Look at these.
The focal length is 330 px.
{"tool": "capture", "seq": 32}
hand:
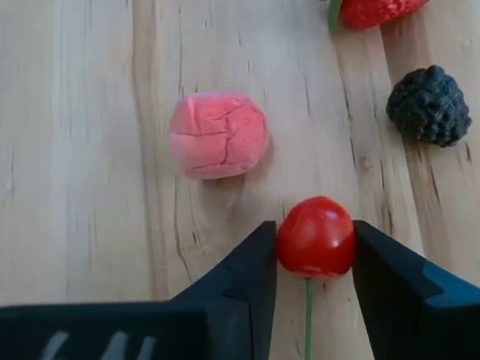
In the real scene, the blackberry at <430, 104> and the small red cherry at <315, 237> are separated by fifty-four millimetres, point to point.
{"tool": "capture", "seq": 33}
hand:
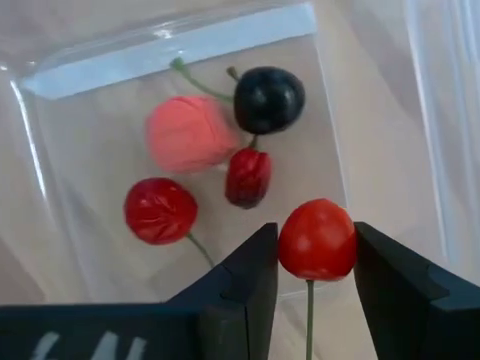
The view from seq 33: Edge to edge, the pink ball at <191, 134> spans twenty-eight millimetres.
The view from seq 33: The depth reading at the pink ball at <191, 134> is one hundred seven millimetres.
